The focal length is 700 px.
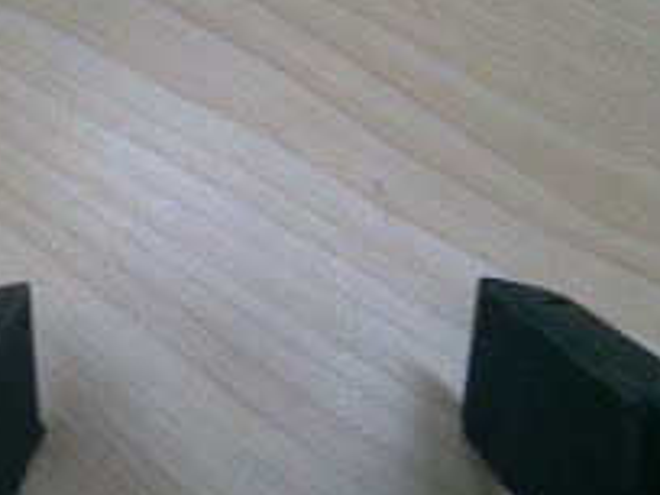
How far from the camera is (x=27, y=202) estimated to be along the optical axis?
121mm

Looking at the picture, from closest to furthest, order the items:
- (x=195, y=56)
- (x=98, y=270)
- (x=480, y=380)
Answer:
(x=480, y=380) → (x=98, y=270) → (x=195, y=56)

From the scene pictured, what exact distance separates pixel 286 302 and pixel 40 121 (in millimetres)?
61

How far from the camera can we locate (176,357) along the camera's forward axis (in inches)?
4.33

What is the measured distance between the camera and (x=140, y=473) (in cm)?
9.9

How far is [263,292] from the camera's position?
11.9 cm

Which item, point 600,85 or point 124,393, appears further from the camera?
point 600,85

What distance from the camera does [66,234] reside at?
0.12 metres

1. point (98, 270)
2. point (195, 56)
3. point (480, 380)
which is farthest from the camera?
point (195, 56)

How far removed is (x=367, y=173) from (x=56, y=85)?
0.06 meters

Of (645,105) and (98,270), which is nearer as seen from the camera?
(98,270)

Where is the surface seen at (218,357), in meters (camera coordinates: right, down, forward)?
(-0.018, 0.018, 0.111)

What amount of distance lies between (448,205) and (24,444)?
0.09m

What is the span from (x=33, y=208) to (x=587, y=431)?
0.308 feet

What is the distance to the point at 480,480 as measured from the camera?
0.11 m

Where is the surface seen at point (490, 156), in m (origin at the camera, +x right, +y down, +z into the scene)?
(0.029, -0.017, 0.143)

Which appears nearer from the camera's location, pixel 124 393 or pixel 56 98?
pixel 124 393

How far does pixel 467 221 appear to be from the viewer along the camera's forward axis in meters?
0.13

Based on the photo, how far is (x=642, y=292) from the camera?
13.1 centimetres

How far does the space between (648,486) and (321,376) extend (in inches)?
2.07

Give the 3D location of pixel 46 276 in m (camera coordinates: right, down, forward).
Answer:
(-0.048, 0.005, 0.113)

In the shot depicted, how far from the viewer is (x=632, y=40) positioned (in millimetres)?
167

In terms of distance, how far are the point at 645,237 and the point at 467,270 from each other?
0.112ft
